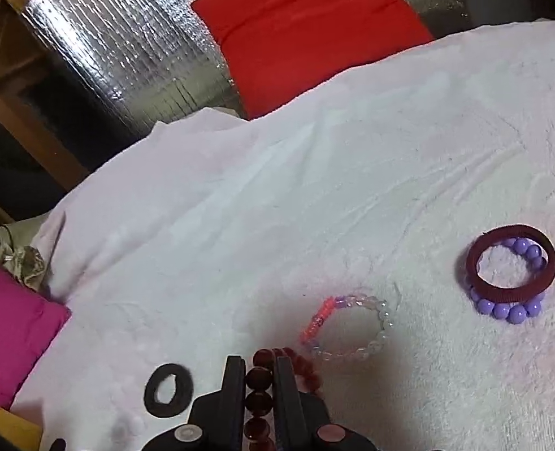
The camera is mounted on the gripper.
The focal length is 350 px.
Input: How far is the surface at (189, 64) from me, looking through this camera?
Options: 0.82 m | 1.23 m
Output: 0.82 m
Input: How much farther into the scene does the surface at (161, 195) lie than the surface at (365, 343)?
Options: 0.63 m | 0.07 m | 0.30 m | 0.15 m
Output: 0.30 m
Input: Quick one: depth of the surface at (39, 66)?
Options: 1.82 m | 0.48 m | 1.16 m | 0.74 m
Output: 0.74 m
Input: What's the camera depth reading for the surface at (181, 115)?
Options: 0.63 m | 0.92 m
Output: 0.92 m
